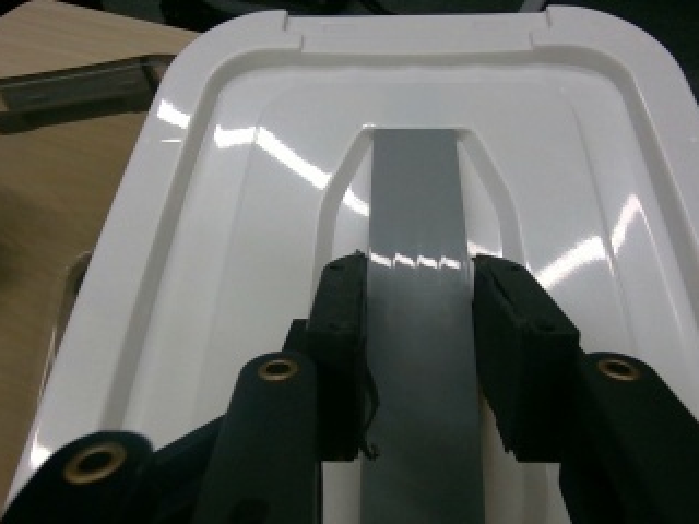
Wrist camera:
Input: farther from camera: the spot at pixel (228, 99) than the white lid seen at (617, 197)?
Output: Yes.
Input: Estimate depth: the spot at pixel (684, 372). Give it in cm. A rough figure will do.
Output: 13 cm.
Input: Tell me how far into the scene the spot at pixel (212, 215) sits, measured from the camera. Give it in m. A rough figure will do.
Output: 0.19 m.
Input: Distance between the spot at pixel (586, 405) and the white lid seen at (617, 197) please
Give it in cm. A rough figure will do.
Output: 13 cm.
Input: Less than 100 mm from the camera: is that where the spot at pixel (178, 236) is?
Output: No.
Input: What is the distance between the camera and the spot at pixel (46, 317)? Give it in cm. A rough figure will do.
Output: 33 cm.
